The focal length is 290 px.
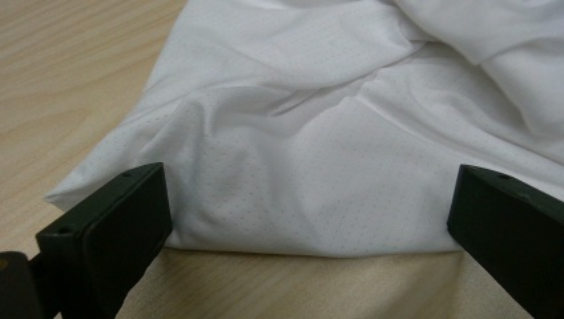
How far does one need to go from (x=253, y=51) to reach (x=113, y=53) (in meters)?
0.072

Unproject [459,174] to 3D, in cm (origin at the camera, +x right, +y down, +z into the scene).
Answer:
(5.0, 0.4, 8.0)

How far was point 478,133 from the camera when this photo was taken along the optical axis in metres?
0.098

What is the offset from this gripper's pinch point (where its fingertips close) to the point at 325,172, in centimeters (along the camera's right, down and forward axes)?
(0.4, -0.3, -2.0)

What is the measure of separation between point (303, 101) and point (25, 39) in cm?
14.4

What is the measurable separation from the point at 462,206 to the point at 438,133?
1.14 inches

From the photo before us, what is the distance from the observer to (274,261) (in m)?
0.086

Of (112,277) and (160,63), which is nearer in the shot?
(112,277)

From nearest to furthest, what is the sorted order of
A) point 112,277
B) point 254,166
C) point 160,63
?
1. point 112,277
2. point 254,166
3. point 160,63

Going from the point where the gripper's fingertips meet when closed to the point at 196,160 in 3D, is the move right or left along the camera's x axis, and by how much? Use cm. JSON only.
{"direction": "left", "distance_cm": 3.6}

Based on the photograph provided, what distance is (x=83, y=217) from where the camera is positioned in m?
0.059

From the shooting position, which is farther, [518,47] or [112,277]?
[518,47]

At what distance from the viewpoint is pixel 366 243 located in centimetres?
8.5

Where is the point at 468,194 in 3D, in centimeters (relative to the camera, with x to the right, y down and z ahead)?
(5.1, 0.9, 7.8)

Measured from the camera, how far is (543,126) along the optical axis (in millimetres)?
95

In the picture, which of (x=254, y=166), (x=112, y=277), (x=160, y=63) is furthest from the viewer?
(x=160, y=63)

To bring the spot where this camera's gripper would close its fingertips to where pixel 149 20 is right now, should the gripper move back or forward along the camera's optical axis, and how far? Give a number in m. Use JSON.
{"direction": "forward", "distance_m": 0.032}

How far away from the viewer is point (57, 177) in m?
0.109

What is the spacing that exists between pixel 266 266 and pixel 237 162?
0.032 m

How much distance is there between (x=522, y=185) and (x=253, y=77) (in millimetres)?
83

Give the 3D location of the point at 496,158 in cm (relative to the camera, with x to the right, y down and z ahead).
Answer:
(7.1, 0.0, 9.5)

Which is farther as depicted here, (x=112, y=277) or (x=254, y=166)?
(x=254, y=166)

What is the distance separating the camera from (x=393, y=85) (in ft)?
0.345

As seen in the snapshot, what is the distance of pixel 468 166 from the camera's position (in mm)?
79

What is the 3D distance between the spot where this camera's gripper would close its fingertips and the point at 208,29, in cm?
7.6

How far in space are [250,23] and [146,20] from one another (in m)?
0.060

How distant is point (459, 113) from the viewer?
101 mm
